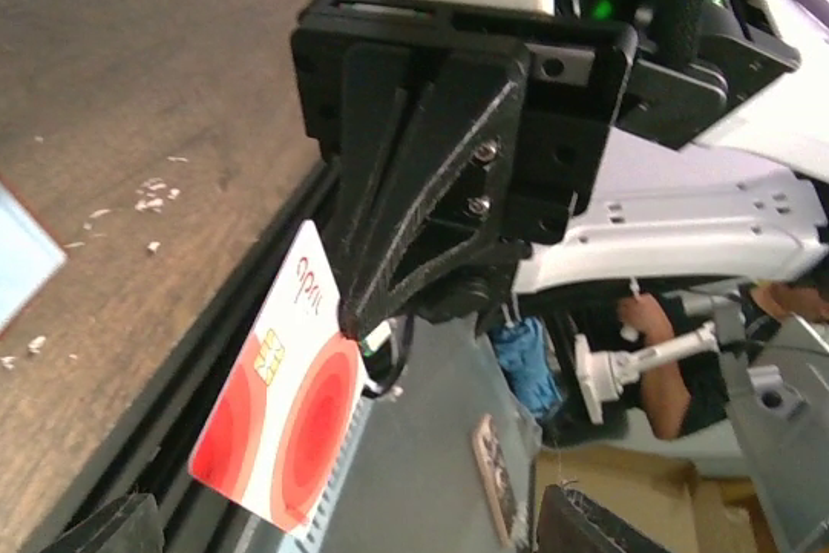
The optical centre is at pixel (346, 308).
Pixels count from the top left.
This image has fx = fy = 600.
### Suppose the camera sits at the origin with axes x right, y down, z forward. Where, in cm, is the red disc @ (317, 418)?
(-0.7, 2.8, 15.4)

### hey, could you tell me where the card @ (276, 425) is compared to the gripper's fingertips? i'd like x, y, z in cm, with the camera's axes being x right, y down, z forward.
(-1.6, -0.9, 3.5)

